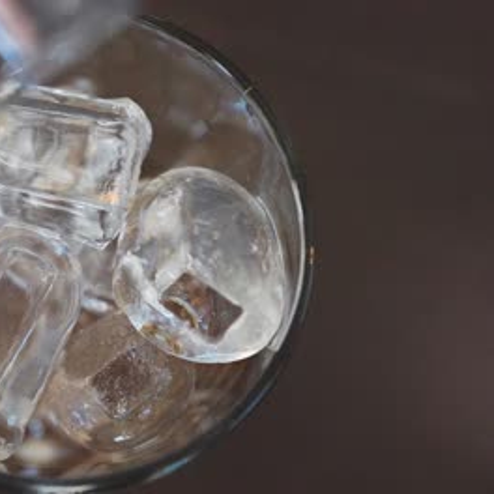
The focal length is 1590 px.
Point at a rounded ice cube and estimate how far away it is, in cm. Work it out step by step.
Location: (201, 268)
Endpoints: (171, 171), (231, 360)
Size in the image = √((231 - 171)² + (360 - 171)²) = 198 px
Actual size ≈ 3.1 cm
Distance from the camera = focal length × actual size / size in the image = 1590 × 3.1 / 198 = 24.9 cm
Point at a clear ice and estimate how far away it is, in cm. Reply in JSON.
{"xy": [49, 163], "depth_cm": 24.5}
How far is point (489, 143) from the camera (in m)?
0.291
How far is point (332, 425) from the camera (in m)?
0.283
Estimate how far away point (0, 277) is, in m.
0.249
